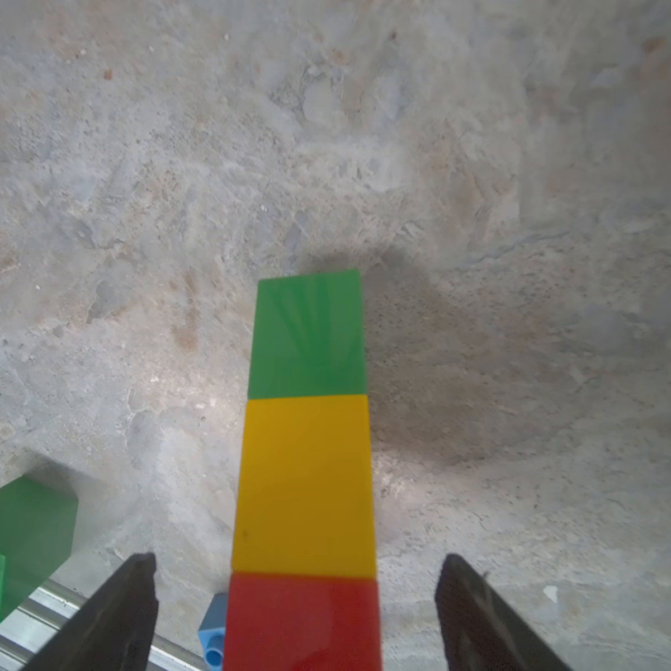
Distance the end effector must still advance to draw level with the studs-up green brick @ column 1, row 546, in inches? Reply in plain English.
Along the gripper's pointing direction, the studs-up green brick @ column 1, row 546 lies ahead of the fingertips by 1.4in.
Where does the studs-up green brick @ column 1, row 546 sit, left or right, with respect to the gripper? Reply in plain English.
The lateral correction needed for the studs-up green brick @ column 1, row 546 is to the left.
